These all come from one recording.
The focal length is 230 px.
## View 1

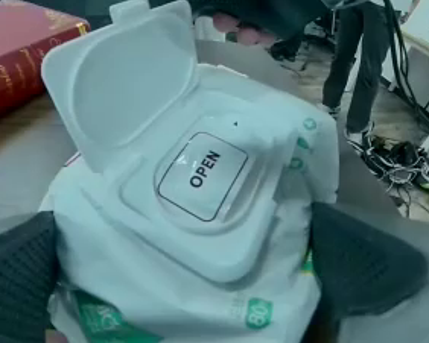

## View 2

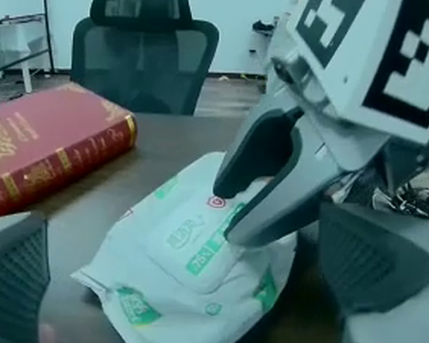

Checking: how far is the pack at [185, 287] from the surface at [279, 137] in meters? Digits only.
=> 0.132
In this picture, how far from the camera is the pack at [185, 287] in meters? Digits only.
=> 0.154
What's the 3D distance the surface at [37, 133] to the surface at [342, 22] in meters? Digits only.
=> 0.312
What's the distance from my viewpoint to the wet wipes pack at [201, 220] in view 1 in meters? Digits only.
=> 0.092
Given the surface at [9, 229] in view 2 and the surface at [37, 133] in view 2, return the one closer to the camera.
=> surface at [9, 229] in view 2
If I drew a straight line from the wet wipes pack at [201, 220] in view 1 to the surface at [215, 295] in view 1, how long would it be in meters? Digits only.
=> 0.027
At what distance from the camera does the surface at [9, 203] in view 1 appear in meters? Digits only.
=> 0.102
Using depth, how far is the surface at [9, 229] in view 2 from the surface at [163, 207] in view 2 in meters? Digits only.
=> 0.146
